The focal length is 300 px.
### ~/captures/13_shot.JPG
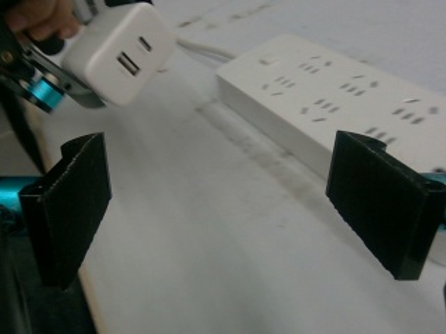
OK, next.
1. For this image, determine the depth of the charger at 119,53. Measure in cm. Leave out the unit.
13.7
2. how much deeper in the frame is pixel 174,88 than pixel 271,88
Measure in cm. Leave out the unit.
7.4
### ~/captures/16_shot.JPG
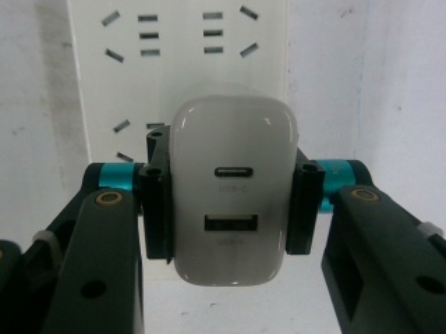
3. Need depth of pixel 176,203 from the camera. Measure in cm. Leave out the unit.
7.8
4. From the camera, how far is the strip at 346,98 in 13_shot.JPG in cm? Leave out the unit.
22.2
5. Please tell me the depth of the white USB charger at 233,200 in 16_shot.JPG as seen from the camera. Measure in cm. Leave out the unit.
7.8
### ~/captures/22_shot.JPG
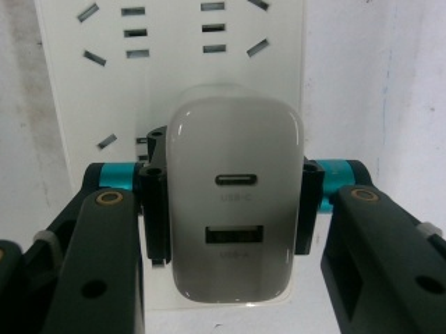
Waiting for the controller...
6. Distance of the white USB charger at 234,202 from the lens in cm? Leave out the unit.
6.8
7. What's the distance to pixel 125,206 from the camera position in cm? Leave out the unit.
6.6
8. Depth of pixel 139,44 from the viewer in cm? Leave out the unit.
9.6
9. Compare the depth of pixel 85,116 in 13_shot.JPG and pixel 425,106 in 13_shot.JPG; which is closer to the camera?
pixel 425,106 in 13_shot.JPG
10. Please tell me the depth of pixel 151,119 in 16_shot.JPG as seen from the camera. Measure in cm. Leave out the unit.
12.5
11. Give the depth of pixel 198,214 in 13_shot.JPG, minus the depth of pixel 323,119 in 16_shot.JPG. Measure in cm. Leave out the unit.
4.6
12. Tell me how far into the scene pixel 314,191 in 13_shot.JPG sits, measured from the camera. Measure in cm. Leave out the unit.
21.0
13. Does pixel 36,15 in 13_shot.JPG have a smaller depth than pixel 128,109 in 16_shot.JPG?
No
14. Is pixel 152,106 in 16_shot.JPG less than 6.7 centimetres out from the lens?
No
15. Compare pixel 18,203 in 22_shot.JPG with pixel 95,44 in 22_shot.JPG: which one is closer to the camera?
pixel 95,44 in 22_shot.JPG
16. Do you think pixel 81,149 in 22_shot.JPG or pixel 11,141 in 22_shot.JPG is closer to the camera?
pixel 81,149 in 22_shot.JPG
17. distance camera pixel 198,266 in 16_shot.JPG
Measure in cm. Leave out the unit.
8.4
